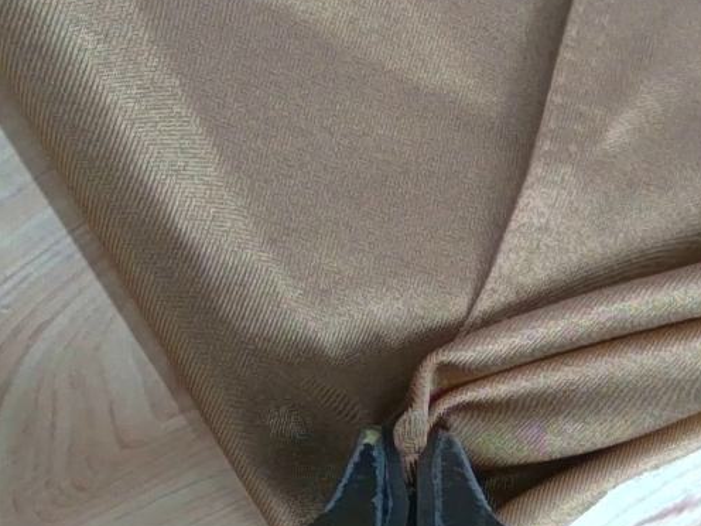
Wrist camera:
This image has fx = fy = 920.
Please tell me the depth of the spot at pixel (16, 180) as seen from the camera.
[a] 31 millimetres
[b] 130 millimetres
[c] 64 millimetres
[b]

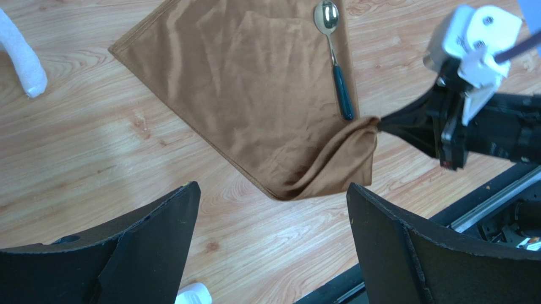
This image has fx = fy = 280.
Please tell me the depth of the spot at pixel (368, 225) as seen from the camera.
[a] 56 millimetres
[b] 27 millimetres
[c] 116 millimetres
[c]

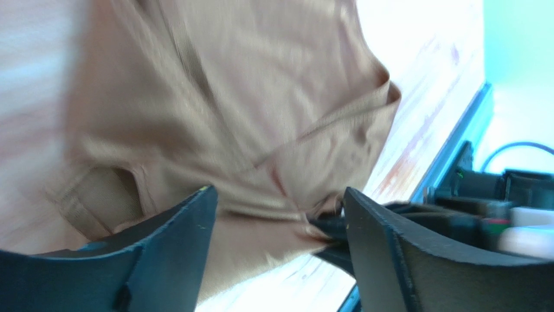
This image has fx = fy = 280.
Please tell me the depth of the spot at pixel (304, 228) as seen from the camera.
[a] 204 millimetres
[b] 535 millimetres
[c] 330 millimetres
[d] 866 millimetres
[a]

